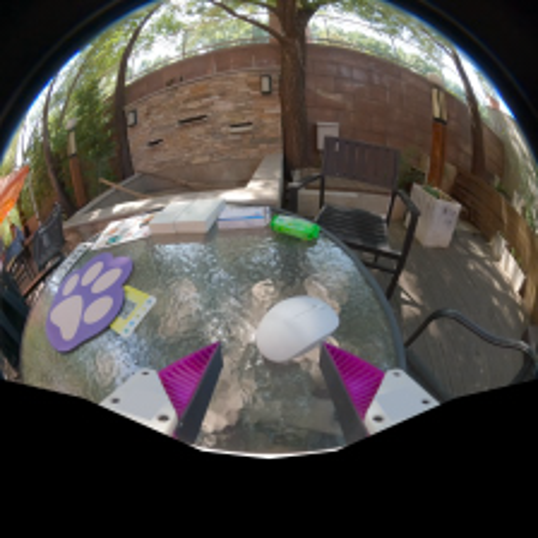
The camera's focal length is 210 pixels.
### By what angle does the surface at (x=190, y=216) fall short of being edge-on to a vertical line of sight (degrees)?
88°

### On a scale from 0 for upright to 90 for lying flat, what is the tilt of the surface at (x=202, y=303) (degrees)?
90°

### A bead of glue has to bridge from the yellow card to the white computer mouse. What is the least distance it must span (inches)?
6.4 in

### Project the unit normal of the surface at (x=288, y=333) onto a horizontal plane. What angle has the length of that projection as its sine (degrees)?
29°

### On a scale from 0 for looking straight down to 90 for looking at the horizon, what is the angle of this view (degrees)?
50°

